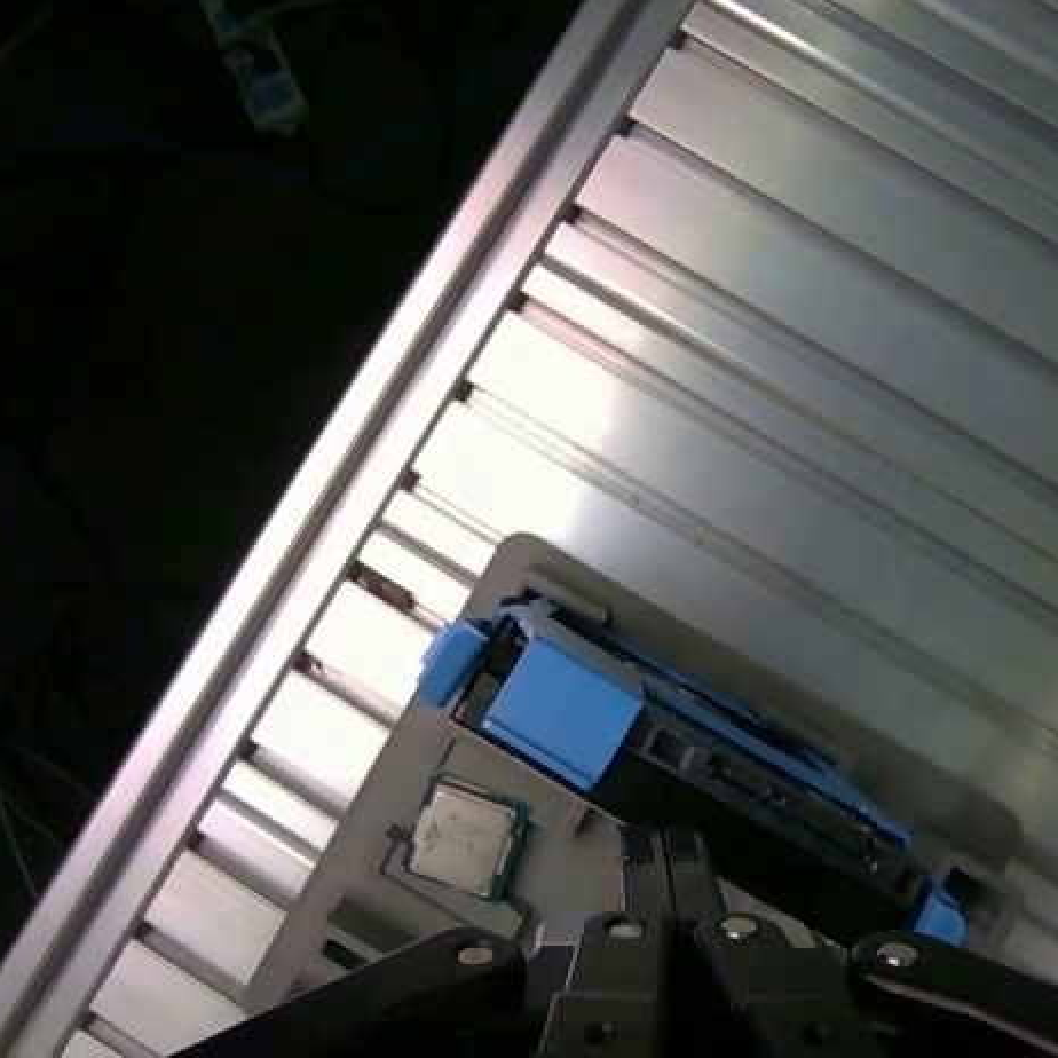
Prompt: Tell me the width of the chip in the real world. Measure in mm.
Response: 35 millimeters

